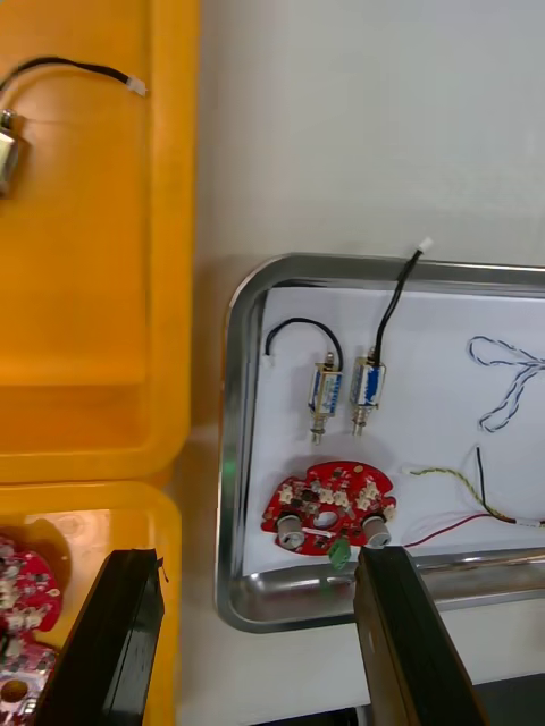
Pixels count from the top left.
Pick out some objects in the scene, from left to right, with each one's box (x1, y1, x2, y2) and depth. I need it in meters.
- yellow plastic bin: [0, 0, 198, 483], 0.228 m
- yellow plastic bin: [0, 481, 181, 726], 0.279 m
- red circuit board: [0, 537, 61, 634], 0.273 m
- metal tray: [215, 254, 545, 633], 0.320 m
- white paper sheet: [243, 288, 545, 574], 0.304 m
- red circuit board: [261, 461, 396, 556], 0.297 m
- small metal solenoid: [309, 352, 343, 444], 0.267 m
- small metal solenoid: [350, 351, 386, 436], 0.280 m
- yellow green wire: [409, 467, 509, 518], 0.328 m
- blue white twisted wire: [468, 336, 545, 433], 0.312 m

